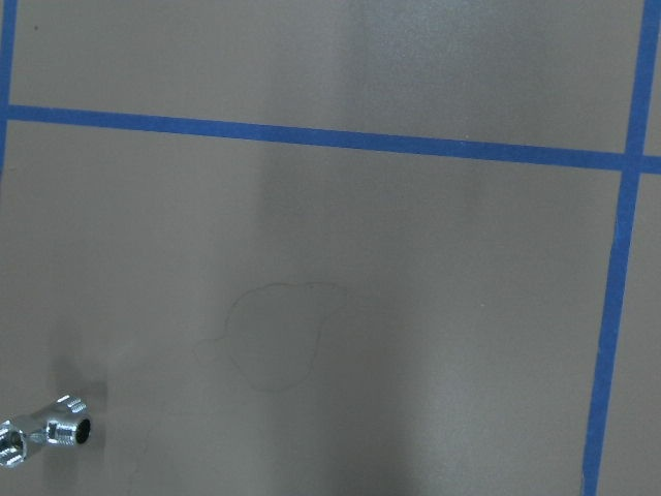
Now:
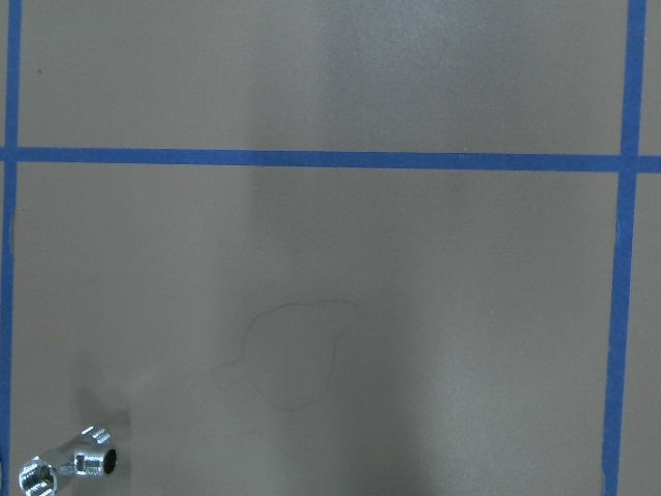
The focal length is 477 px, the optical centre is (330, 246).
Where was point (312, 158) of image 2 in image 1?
[310, 136]
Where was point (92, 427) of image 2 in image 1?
[68, 396]
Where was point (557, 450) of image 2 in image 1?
[538, 449]
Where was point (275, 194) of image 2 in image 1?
[269, 170]
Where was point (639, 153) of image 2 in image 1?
[644, 153]
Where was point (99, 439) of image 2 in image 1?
[74, 409]
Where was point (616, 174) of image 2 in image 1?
[618, 172]
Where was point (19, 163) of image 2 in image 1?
[9, 122]
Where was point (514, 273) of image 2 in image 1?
[508, 267]
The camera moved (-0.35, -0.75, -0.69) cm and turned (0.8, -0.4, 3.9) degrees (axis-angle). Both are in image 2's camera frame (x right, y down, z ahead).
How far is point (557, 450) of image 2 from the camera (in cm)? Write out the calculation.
Same point in image 1: (538, 449)
Lens distortion: small
With the camera's turn undone = (538, 449) rotated by (-0.8, 0.4, -3.9) degrees = (557, 443)
Disparity in y = 443 - 450 = -7 px, too small to triangulate
Depth: about 29.1 cm
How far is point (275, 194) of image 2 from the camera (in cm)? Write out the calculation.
Same point in image 1: (269, 170)
Lens distortion: small
With the camera's turn undone = (269, 170) rotated by (-0.8, 0.4, -3.9) degrees = (268, 181)
Disparity in y = 181 - 194 = -13 px
Pixels from centre = 181 - 246 = -65 px
Depth = (focal length * move down - pixels from centre * move ahead) / disparity = (477 * (-0.75) - (-65) * (-0.69)) / (-13) = (-357.75 - 44.85) / (-13) = -402.6 / (-13) = 31.0 cm
